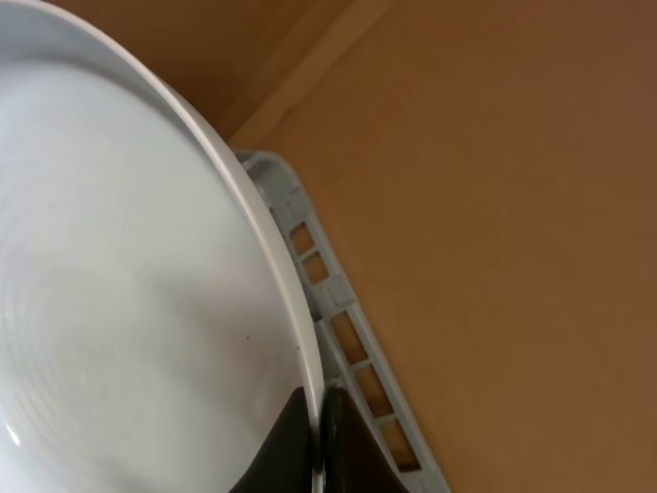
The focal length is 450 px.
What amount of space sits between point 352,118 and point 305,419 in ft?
1.134

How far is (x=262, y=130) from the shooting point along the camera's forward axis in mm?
453

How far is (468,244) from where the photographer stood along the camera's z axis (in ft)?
1.132

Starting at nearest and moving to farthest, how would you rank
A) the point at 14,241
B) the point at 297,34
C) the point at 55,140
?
the point at 55,140, the point at 14,241, the point at 297,34

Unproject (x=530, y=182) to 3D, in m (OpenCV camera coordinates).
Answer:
(0.141, -0.045, 0.313)

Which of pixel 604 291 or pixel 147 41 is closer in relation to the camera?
pixel 604 291

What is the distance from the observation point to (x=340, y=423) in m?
0.073

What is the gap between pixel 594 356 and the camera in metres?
0.304

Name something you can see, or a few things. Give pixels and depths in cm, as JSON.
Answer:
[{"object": "close plate", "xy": [91, 274], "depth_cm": 14.4}]

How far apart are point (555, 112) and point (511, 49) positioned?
0.176ft

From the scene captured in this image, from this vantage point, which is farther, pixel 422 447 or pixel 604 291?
pixel 422 447

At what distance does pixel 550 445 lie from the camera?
32.9 centimetres

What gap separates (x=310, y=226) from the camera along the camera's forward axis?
1.401ft

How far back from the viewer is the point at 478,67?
1.056 ft

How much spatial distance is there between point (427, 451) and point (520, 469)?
0.077 metres

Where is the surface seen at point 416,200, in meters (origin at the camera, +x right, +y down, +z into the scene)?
(0.072, -0.037, 0.366)

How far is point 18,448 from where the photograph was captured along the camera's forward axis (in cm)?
16.8

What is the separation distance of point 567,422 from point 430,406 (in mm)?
106
